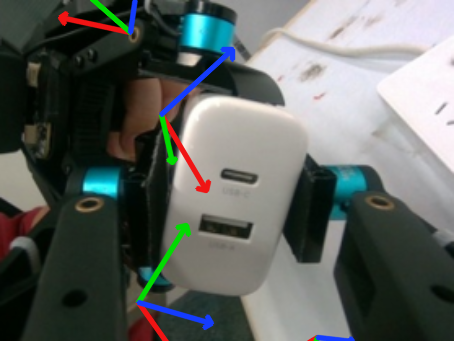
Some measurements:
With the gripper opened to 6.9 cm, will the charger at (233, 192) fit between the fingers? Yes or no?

Yes

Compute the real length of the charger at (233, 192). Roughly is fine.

6 cm

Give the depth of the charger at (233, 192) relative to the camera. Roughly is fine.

9 cm

